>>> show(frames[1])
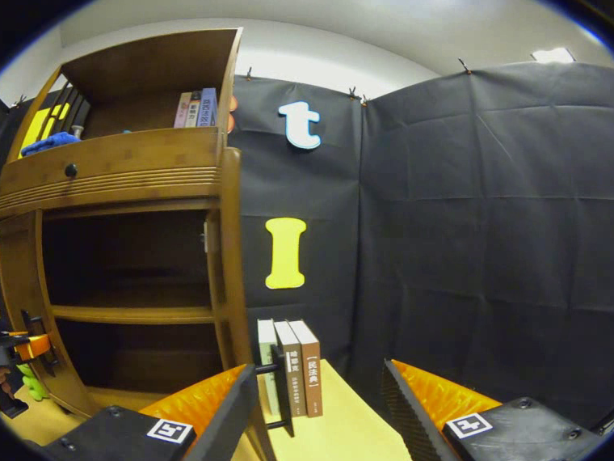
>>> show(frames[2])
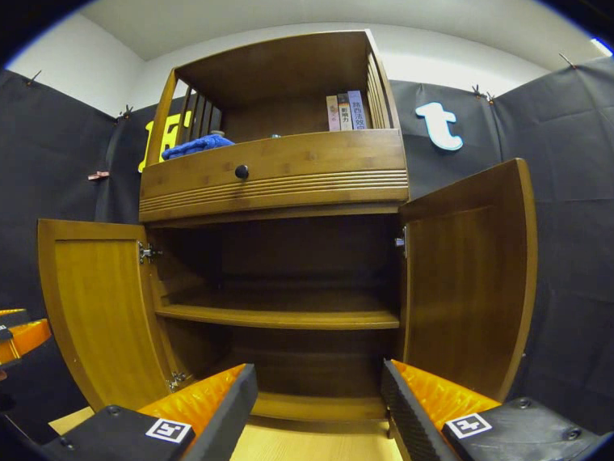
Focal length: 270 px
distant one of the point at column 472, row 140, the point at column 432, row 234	point at column 472, row 140
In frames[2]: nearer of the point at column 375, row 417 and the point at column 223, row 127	point at column 375, row 417
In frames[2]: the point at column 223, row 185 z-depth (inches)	17.8
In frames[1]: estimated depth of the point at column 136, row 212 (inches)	14.7
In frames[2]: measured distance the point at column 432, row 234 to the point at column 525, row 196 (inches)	6.5
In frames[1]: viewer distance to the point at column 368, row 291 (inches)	44.6
